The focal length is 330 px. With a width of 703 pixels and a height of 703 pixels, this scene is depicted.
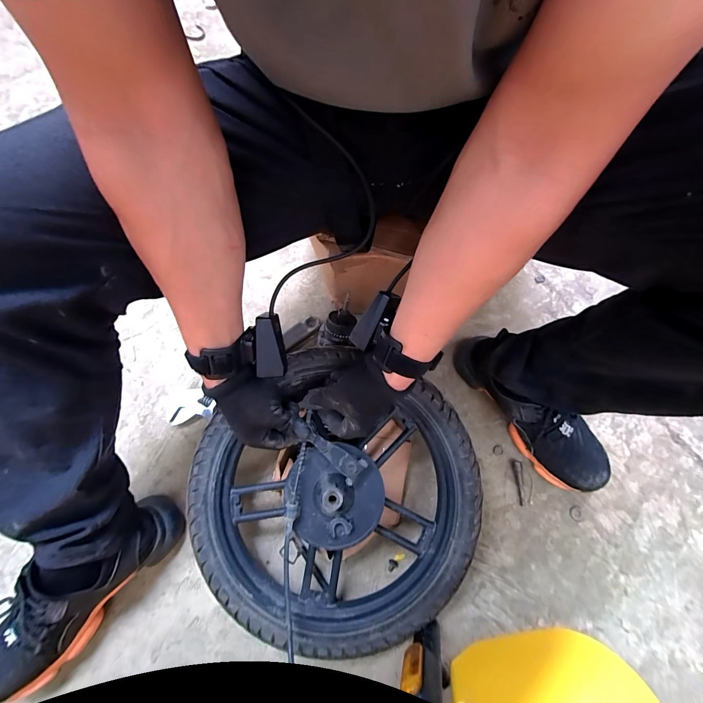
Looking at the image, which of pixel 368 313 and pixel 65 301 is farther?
pixel 368 313

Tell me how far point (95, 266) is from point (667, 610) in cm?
80.0

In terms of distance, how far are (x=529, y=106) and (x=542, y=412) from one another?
14.84 inches

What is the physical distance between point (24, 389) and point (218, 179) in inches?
10.11

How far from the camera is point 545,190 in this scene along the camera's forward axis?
0.203m

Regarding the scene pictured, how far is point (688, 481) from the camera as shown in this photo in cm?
49.9

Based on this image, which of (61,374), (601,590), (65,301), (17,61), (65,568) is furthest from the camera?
(17,61)

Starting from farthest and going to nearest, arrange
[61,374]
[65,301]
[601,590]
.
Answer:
[601,590], [61,374], [65,301]

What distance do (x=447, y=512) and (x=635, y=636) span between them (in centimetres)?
31.3

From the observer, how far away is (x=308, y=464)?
0.427m

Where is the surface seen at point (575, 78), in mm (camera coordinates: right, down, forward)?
(110, -133, 161)

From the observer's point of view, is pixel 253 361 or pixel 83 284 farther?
pixel 253 361

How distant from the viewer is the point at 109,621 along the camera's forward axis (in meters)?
0.462

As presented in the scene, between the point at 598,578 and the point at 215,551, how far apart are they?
528 millimetres

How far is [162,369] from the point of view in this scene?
0.586 m

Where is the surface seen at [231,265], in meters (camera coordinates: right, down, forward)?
(-0.108, -0.077, 0.295)

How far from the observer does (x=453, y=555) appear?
41.0 centimetres

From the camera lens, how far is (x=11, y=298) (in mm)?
250

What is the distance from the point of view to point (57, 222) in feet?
0.819

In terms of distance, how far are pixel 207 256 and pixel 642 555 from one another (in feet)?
2.256

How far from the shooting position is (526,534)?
486mm

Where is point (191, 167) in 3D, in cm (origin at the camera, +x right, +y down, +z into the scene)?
(-11.3, -13.1, 23.3)

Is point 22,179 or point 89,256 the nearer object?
point 22,179
